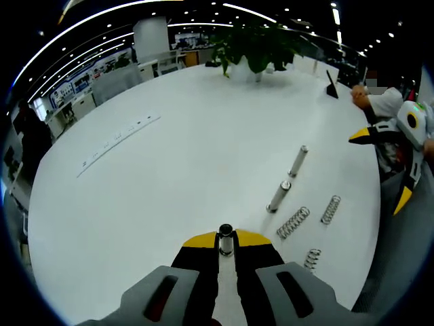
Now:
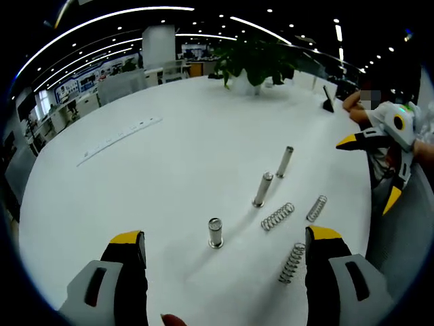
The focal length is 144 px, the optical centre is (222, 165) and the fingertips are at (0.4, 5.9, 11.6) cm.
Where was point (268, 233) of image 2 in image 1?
[284, 241]
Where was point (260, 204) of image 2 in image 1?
[274, 210]
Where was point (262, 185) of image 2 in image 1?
[279, 194]
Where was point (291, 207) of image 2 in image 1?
[307, 211]
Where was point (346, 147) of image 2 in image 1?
[358, 141]
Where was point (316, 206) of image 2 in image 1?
[330, 208]
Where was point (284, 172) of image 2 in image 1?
[297, 172]
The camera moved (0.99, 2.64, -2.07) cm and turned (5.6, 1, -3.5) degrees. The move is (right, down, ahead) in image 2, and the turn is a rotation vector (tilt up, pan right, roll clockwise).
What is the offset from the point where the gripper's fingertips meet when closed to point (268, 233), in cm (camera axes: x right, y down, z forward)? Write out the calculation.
In image 1: (284, 241)
Lens distortion: too large to triangulate
Depth ≈ 16.4 cm
Right of the camera ≈ 5.8 cm
Down from the camera ≈ 8.8 cm
From the fingertips = (right, down, depth) − fingertips = (5.8, 8.8, 16.4) − (0.4, 5.9, 11.6) = (5.4, 2.9, 4.8) cm
If I closed now, would that point be between the fingertips? no
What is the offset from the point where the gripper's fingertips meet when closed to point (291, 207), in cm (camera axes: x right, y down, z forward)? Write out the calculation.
In image 1: (307, 211)
Lens distortion: too large to triangulate
Depth ≈ 18.7 cm
Right of the camera ≈ 10.1 cm
Down from the camera ≈ 6.2 cm
From the fingertips = (right, down, depth) − fingertips = (10.1, 6.2, 18.7) − (0.4, 5.9, 11.6) = (9.7, 0.3, 7.1) cm
If I closed now, would that point be between the fingertips? no
